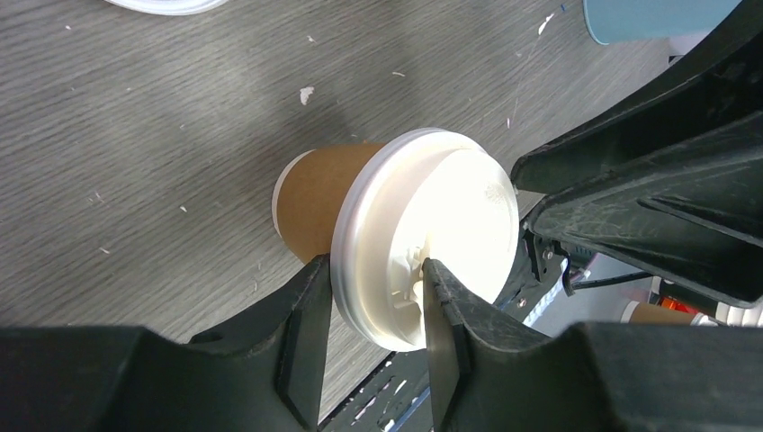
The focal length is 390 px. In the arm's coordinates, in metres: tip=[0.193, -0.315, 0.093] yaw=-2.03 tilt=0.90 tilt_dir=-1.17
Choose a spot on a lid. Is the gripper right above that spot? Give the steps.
Lid: pixel (441, 216)
Spot straight below the gripper: (283, 225)
Gap right in the picture ≈ 0.012 m
Gap up in the picture ≈ 0.021 m
Picture right, in the arm's axes = (cos(yaw), sin(yaw)) = (cos(-2.03), sin(-2.03)) = (-0.443, -0.896)
Picture up, in the arm's axes = (-sin(yaw), cos(yaw)) = (0.896, -0.443)
Move = gap right × picture right + gap up × picture up = 0.012 × (-0.443, -0.896) + 0.021 × (0.896, -0.443) = (0.014, -0.020) m
New position = tip + move = (0.193, -0.315) + (0.014, -0.020) = (0.207, -0.335) m
Distance to move = √(0.014² + (-0.020)²) = 0.024 m
Lined up (within 0.02 m)? 0.024 ≥ 0.02, so no
